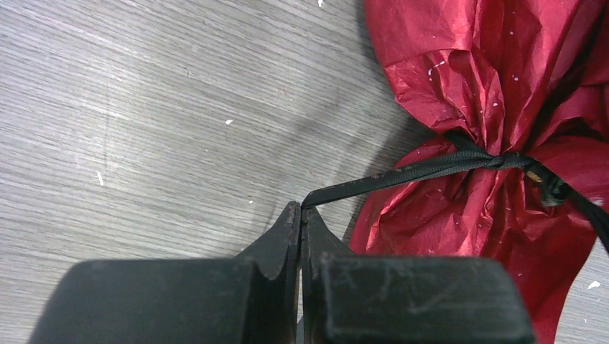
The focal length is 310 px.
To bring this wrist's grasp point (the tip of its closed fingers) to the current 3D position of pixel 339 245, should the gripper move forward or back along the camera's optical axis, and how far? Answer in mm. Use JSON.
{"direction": "back", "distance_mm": 57}

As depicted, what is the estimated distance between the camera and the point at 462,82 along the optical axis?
13.5 cm

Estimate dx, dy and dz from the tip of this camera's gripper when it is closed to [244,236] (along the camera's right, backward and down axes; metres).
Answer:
(-0.032, -0.029, 0.018)

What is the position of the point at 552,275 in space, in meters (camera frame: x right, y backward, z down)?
(0.115, -0.142, 0.047)

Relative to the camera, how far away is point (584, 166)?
0.369ft

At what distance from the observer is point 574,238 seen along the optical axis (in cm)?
13.5

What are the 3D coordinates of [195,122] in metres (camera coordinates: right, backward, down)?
(-0.054, -0.154, -0.026)

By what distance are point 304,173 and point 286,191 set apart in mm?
14

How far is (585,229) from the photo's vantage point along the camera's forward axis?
130 millimetres

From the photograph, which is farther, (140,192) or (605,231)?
(140,192)

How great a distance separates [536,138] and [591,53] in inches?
1.45

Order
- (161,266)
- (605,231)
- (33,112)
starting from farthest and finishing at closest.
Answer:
(33,112) → (605,231) → (161,266)

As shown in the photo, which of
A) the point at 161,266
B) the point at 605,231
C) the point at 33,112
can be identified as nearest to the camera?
the point at 161,266

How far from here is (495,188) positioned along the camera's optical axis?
139mm

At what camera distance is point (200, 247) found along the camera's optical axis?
0.175 meters

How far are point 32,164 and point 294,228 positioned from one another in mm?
133

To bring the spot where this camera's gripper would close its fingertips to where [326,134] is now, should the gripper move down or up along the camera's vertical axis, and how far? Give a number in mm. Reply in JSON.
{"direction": "up", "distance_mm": 39}

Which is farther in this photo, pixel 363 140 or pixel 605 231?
pixel 363 140

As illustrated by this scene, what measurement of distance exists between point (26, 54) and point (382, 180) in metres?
0.161

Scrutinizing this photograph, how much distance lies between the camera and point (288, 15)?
0.482 ft

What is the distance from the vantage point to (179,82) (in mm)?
147

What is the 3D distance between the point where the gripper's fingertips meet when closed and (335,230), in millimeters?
48

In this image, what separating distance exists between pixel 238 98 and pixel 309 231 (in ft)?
0.271

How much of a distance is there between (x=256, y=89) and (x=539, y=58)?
0.121m

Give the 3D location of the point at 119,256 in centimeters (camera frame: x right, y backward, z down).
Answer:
(-10.0, -16.7, 4.5)

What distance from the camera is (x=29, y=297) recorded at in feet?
0.539

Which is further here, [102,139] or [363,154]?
[363,154]
